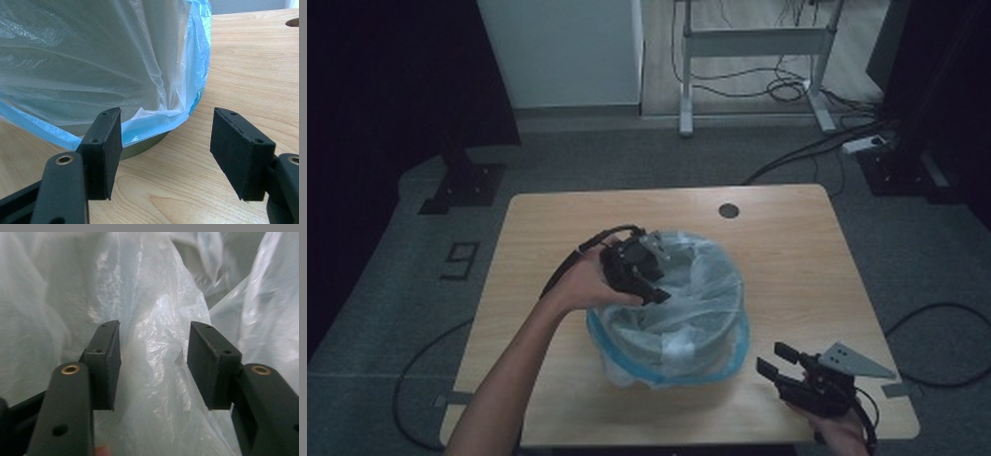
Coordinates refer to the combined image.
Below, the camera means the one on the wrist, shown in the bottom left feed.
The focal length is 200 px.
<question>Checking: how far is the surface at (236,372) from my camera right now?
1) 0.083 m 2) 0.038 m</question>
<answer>1</answer>
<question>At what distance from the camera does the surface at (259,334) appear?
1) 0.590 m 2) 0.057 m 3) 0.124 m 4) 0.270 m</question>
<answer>4</answer>
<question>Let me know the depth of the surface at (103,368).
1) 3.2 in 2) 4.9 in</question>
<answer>1</answer>
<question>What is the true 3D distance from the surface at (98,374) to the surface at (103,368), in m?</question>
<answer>0.003 m</answer>
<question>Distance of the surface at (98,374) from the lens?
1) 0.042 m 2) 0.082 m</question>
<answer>2</answer>
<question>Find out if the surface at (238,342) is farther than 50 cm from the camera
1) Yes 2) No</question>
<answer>2</answer>
